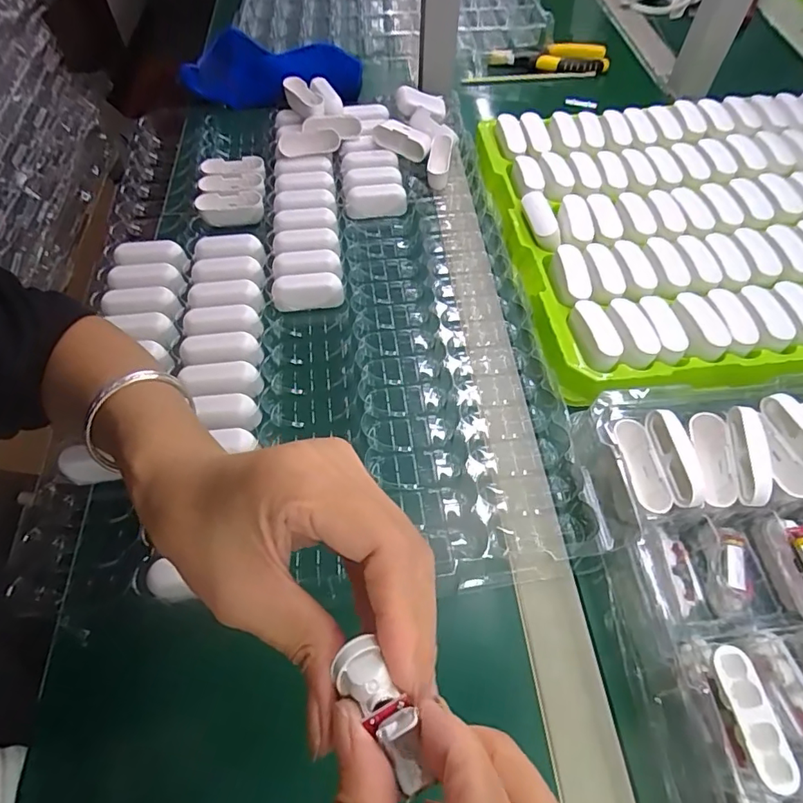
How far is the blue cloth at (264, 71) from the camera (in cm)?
65.1
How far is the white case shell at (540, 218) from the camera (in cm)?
48.6
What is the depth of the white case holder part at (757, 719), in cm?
26.0
